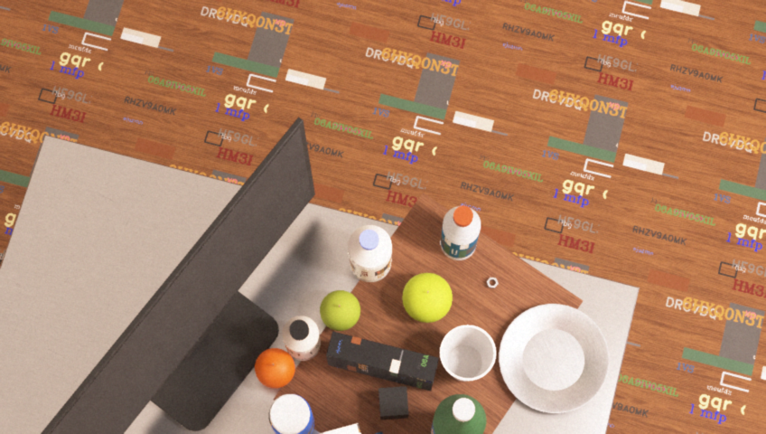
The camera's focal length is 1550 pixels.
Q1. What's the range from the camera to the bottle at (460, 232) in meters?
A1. 2.4 meters

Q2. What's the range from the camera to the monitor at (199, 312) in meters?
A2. 2.3 meters

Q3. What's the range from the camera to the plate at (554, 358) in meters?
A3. 2.5 meters

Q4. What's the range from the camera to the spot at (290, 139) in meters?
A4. 2.1 meters

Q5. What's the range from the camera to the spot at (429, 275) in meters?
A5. 2.4 meters

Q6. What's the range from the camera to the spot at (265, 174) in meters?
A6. 2.1 meters

